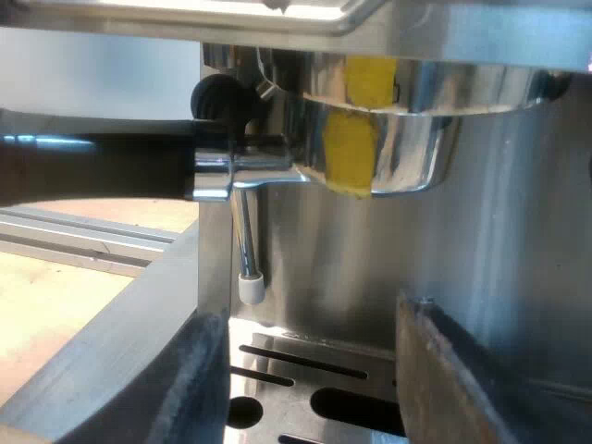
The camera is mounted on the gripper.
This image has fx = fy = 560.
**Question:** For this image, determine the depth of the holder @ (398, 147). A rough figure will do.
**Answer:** 17 cm

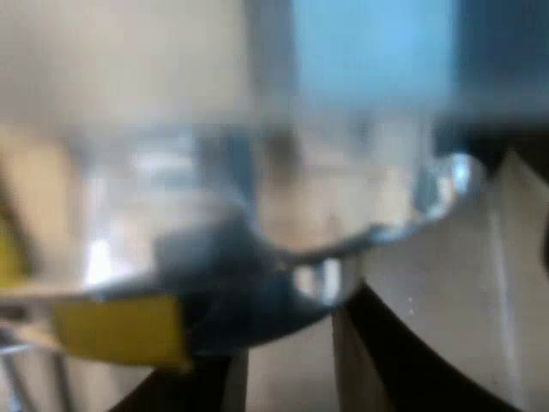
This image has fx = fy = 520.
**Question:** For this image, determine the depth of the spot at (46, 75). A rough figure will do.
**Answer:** 17 cm

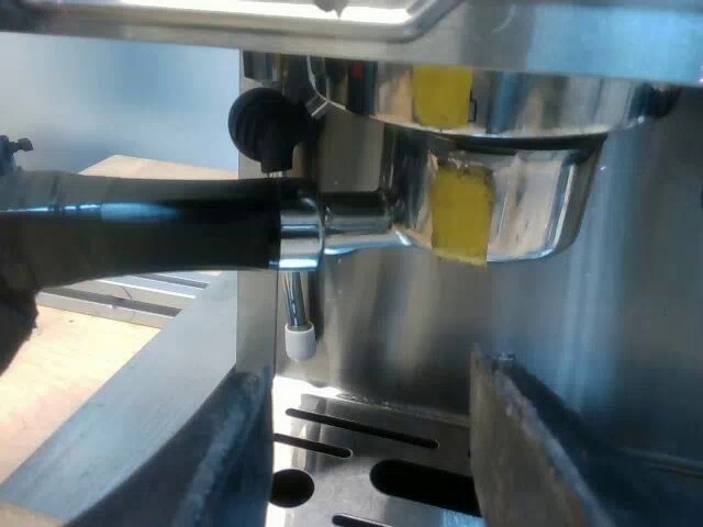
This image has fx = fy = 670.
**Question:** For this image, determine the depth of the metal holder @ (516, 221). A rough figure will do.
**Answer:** 17 cm

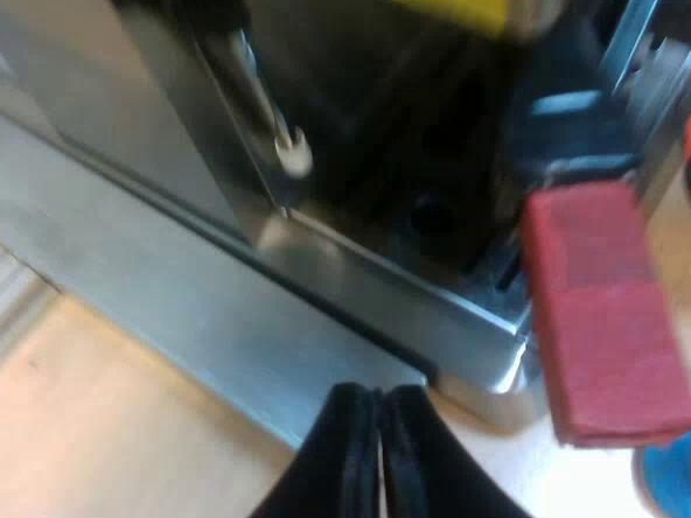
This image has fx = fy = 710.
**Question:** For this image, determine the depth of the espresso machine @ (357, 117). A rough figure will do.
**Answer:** 33 cm

